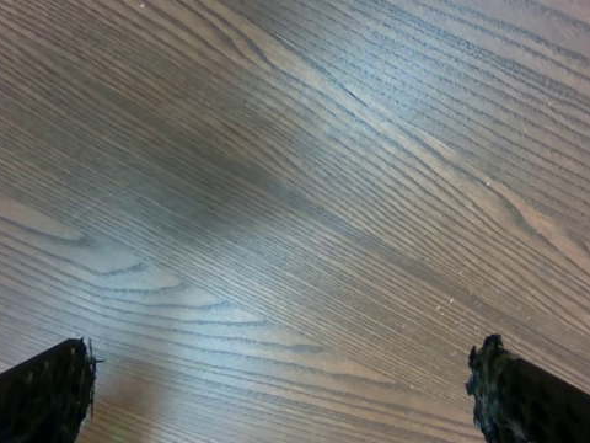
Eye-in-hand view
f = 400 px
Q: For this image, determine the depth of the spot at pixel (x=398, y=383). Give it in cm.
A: 31.4 centimeters.
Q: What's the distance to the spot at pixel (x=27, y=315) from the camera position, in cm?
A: 26.8 centimeters.
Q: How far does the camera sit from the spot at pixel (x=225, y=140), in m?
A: 0.239 meters.
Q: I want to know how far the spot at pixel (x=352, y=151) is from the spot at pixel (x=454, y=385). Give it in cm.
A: 21.0 centimeters.
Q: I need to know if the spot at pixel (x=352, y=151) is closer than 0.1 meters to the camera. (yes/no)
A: No.
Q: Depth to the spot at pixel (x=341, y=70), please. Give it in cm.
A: 23.1 centimeters.
